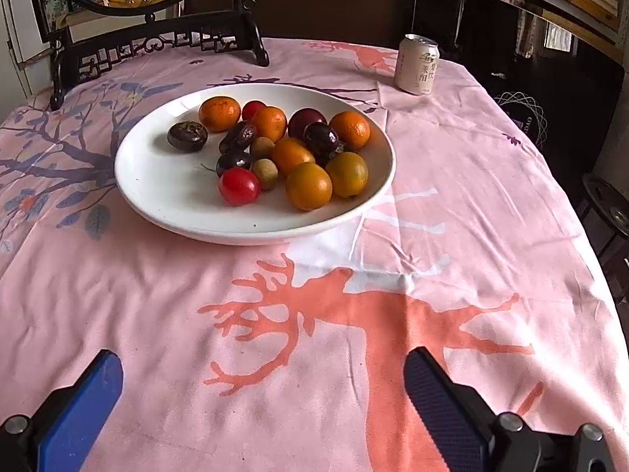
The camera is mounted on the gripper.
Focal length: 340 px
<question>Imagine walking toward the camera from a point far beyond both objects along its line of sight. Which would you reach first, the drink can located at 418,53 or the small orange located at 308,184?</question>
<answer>the drink can</answer>
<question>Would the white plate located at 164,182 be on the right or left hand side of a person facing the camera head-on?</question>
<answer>right</answer>
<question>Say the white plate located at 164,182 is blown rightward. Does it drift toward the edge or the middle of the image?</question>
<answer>the middle</answer>
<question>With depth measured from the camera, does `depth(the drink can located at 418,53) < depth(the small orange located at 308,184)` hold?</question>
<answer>no</answer>
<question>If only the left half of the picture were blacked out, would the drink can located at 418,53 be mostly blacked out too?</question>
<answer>no</answer>
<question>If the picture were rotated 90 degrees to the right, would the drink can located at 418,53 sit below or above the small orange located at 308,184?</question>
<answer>below</answer>
